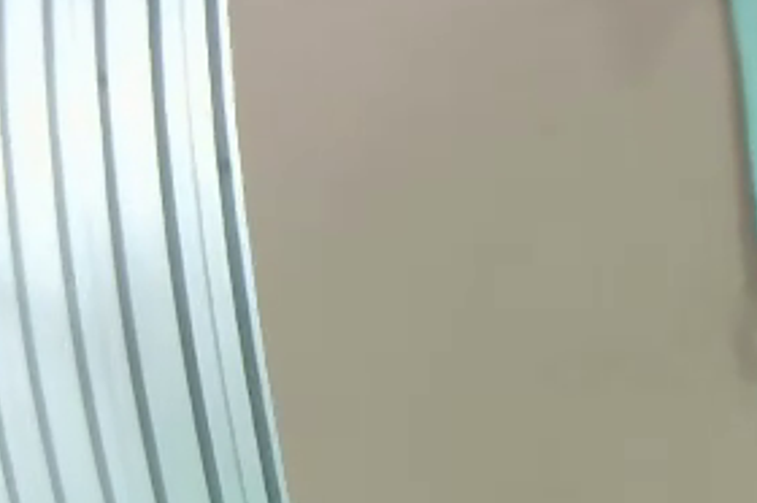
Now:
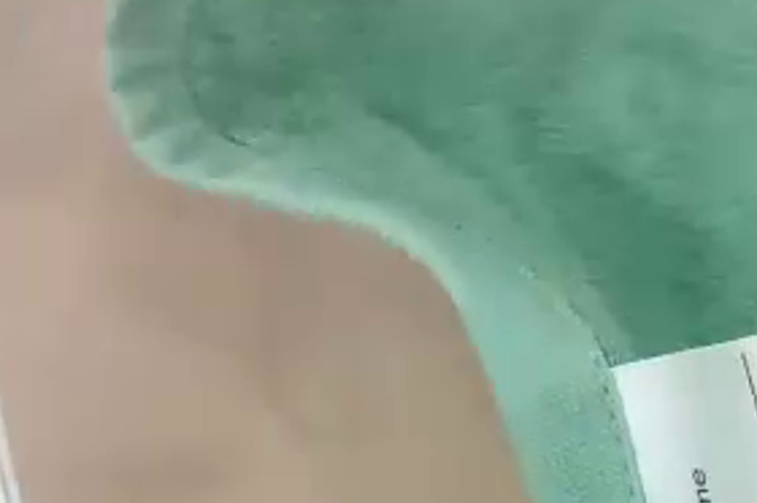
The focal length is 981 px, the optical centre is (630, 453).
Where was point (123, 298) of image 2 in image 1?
out of view
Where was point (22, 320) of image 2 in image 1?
out of view
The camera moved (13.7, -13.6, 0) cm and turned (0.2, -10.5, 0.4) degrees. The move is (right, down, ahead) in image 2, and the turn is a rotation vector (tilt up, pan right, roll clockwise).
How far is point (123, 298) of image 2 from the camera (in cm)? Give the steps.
Match in image 1: out of view, so can't triangulate
Depth ≈ 27.5 cm
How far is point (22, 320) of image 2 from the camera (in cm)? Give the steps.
Match in image 1: out of view, so can't triangulate
Depth ≈ 28.2 cm
